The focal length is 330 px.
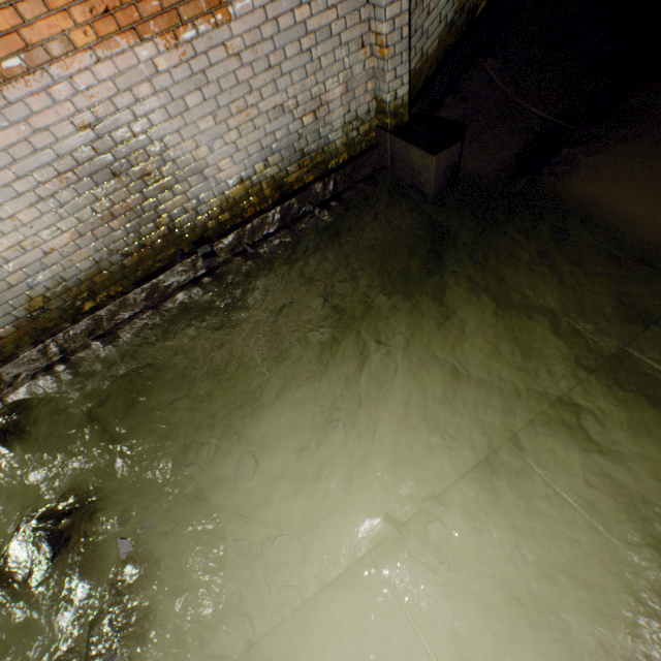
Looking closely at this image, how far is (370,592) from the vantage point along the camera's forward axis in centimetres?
214

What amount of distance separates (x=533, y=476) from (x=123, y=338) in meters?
3.83

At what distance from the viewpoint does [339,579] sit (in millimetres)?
2219

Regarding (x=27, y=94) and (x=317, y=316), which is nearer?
(x=27, y=94)

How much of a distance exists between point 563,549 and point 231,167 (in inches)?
154

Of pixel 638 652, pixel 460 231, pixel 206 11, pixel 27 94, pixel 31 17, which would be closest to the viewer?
pixel 638 652

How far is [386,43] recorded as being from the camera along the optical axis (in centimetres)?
295

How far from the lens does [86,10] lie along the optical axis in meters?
2.04

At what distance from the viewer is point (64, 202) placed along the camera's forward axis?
2.63m

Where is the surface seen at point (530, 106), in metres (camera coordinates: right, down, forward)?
(2.09, -2.33, 3.45)

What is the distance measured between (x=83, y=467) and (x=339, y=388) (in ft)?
7.75

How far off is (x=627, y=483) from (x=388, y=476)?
154cm

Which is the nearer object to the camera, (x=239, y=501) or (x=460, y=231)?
(x=239, y=501)

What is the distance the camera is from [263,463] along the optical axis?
9.39 feet

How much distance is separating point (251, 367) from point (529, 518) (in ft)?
8.21

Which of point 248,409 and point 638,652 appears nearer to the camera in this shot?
point 638,652

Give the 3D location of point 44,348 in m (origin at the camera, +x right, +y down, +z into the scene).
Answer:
(-2.78, 0.18, 3.22)

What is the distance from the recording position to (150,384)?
3215 mm

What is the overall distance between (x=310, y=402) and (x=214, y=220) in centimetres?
209

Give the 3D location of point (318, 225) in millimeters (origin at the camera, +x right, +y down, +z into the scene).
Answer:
(-135, -1192, 3758)

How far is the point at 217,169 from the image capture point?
309cm

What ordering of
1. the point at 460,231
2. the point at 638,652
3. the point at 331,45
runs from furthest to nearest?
the point at 460,231, the point at 331,45, the point at 638,652

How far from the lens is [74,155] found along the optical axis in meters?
2.47
